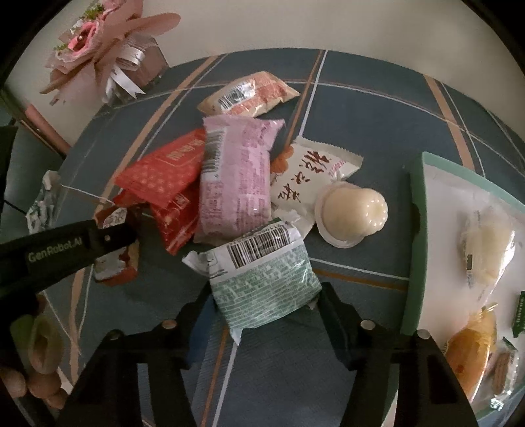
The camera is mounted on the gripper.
Against the barcode, is the red foil packets down or up in the picture?
1) up
2) down
1
In the photo, is the round cream jelly cup right or left of the barcode?
1) right
2) left
1
relative to the round cream jelly cup, is the red foil packets left or right in the picture?
1) left
2) right
1
